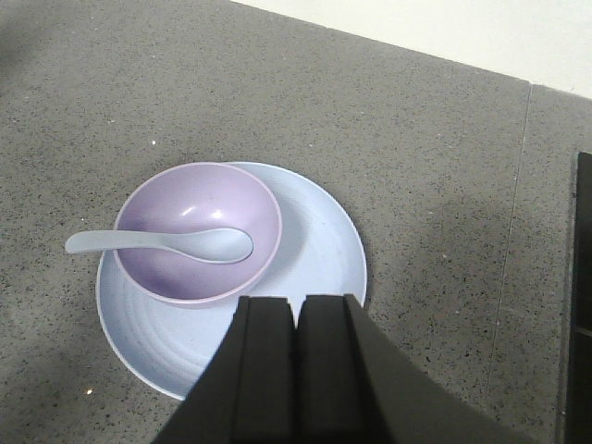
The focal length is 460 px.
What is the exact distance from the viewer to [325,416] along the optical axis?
0.076 meters

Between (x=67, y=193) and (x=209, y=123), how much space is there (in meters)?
0.162

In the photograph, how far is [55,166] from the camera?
465mm

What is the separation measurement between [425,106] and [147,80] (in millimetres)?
329

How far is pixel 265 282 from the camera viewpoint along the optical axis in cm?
39.6

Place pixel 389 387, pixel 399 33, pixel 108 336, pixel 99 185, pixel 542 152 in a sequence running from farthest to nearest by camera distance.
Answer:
pixel 399 33 > pixel 542 152 > pixel 99 185 > pixel 108 336 > pixel 389 387

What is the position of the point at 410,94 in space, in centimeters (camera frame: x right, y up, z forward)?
(13.2, 13.6, 55.4)

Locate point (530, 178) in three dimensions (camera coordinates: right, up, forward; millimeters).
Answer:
(242, 31, 488)

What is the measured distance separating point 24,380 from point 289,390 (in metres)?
0.350

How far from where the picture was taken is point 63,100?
0.519m

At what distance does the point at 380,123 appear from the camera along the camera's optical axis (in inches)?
20.60

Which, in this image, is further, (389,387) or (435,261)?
(435,261)

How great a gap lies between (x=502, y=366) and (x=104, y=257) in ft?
1.093

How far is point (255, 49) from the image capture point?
590 mm

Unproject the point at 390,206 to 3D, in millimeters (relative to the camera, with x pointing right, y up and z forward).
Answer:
(90, 1, 456)

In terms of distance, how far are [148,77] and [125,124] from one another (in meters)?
0.080

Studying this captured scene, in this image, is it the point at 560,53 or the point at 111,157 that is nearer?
the point at 111,157

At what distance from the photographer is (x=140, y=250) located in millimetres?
372

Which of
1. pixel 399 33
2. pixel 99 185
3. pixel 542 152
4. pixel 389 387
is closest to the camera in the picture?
pixel 389 387

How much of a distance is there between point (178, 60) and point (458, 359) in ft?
1.495

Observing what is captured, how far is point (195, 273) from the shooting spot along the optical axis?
15.36 inches

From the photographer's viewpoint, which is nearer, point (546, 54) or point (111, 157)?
point (111, 157)

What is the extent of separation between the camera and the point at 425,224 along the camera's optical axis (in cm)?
44.6
